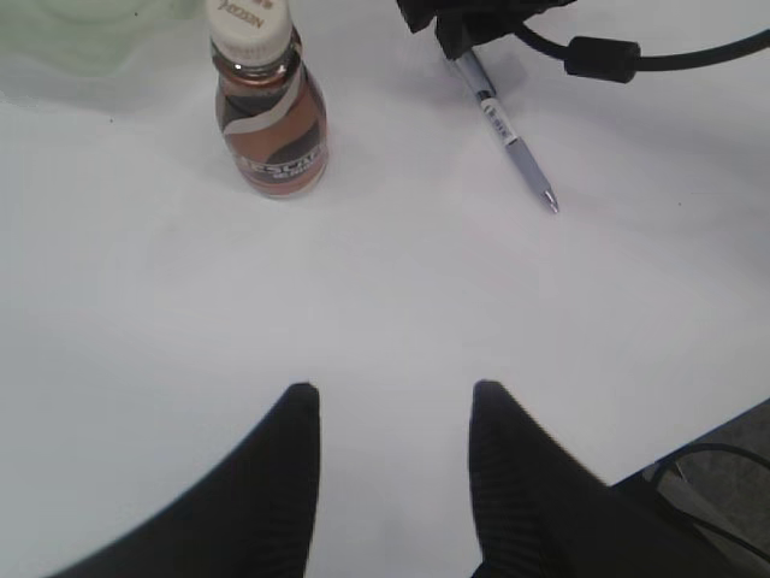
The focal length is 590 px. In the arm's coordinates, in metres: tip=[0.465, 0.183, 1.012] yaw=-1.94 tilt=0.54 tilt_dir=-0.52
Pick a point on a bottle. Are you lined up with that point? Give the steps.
Bottle: at (271, 111)
Spot straight below the gripper: (353, 384)
Gap right in the image ≈ -0.045 m
Gap up in the image ≈ 0.128 m
Image right, in the arm's axes = (cos(yaw), sin(yaw)) = (cos(-1.94), sin(-1.94)) = (-0.361, -0.933)
Image up, in the arm's axes = (-sin(yaw), cos(yaw)) = (0.933, -0.361)
Move = gap right × image right + gap up × image up = -0.045 × (-0.361, -0.933) + 0.128 × (0.933, -0.361) = (0.136, -0.004) m
New position = tip + move = (0.465, 0.183) + (0.136, -0.004) = (0.601, 0.179) m
Distance to move = √(0.136² + (-0.004)²) = 0.136 m
Lined up (within 0.02 m)? 0.136 ≥ 0.02, so no
